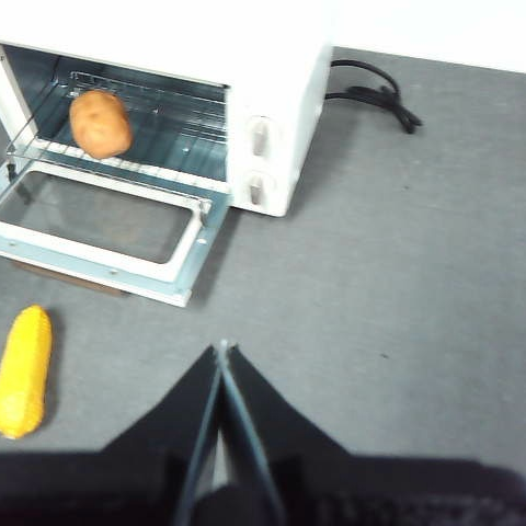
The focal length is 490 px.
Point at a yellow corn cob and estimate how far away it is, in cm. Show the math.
Position in the image: (15, 415)
Opposite edges: (11, 438), (35, 305)
Span in the image = √((35 - 11)² + (438 - 305)²) = 135 px
Real span ≈ 13.2 cm
Distance = focal length · real span / span in the image = 490 · 13.2 / 135 = 47.9 cm
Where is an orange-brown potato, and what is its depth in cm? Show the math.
Position in the image: (101, 130)
Opposite edges: (90, 91), (108, 156)
Span in the image = √((108 - 90)² + (156 - 91)²) = 67 px
Real span ≈ 7.1 cm
Distance = focal length · real span / span in the image = 490 · 7.1 / 67 = 51.9 cm
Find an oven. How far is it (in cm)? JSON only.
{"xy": [83, 203], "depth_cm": 63.8}
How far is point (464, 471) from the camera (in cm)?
5.7
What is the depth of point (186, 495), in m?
0.08
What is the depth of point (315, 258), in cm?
59.2
